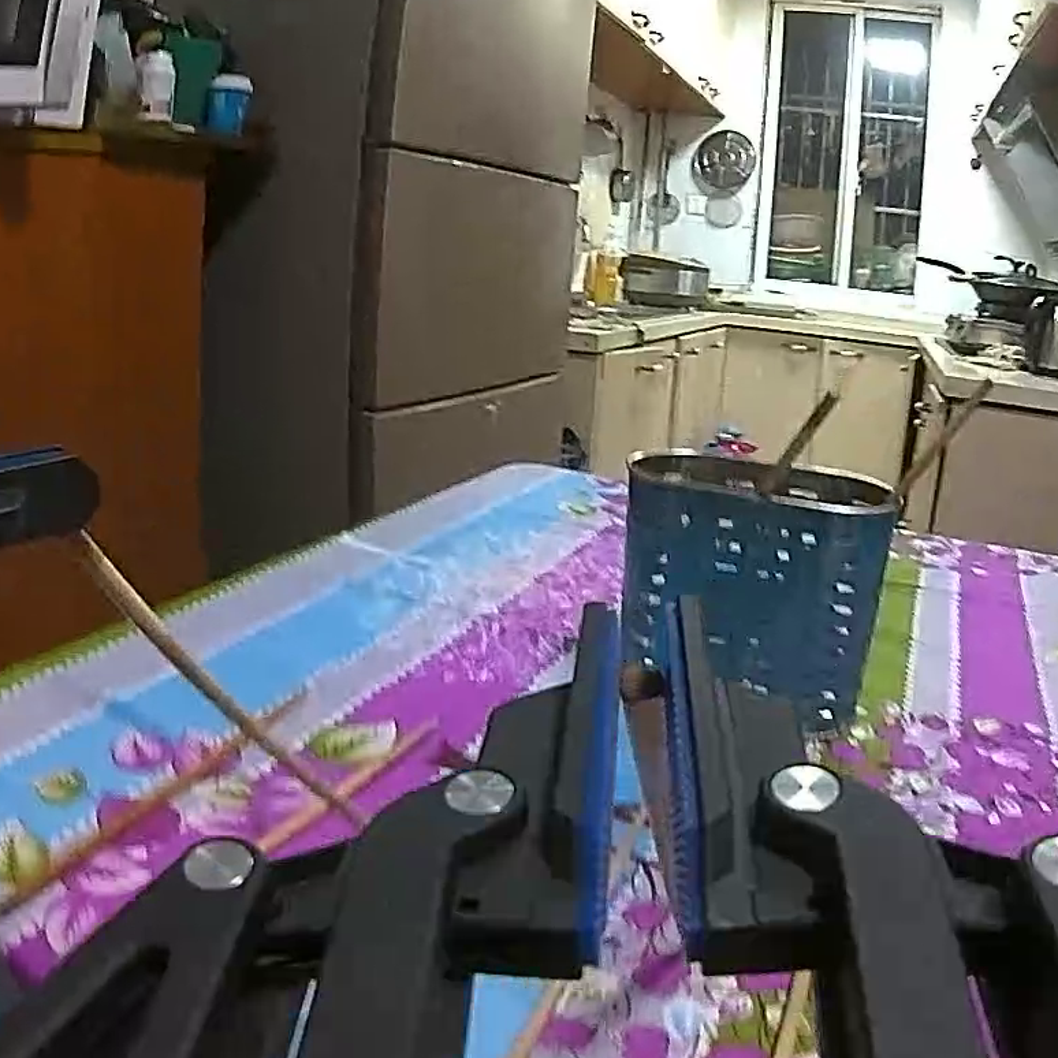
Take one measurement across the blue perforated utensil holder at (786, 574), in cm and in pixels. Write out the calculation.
Real size ≈ 14.4 cm
Edge pixels: (625, 559), (874, 613)
Size in the image = √((874 - 625)² + (613 - 559)²) = 255 px
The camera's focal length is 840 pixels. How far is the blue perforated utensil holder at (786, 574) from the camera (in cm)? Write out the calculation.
Distance = focal length × real size / size in the image = 840 × 14.4 / 255 = 47.4 cm
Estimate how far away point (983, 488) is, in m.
1.77
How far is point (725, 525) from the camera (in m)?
0.44
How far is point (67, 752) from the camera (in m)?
0.34
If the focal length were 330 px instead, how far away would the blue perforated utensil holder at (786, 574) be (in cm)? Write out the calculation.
Distance = focal length × real size / size in the image = 330 × 14.4 / 255 = 18.6 cm
